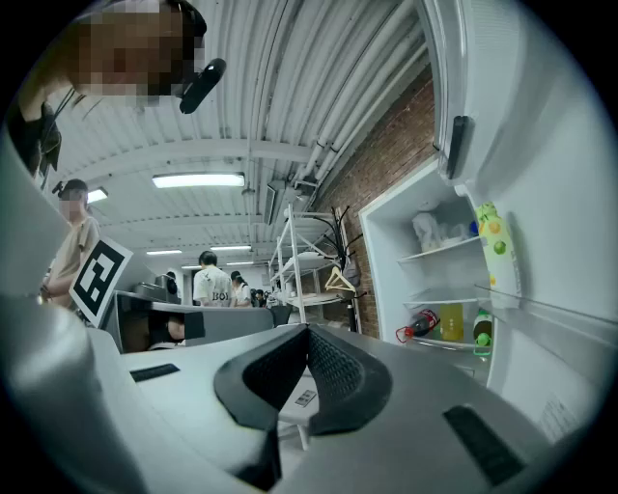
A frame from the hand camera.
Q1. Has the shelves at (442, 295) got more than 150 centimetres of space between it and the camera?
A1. No

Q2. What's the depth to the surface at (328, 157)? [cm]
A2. The surface at (328, 157) sits about 153.3 centimetres away.

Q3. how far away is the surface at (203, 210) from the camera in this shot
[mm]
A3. Estimated at 3026 millimetres.

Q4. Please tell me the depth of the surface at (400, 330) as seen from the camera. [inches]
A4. 21.9 inches or so.

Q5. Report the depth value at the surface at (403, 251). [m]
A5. I'd say 0.692 metres.

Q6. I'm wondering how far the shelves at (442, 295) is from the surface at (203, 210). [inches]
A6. approx 167.8 inches

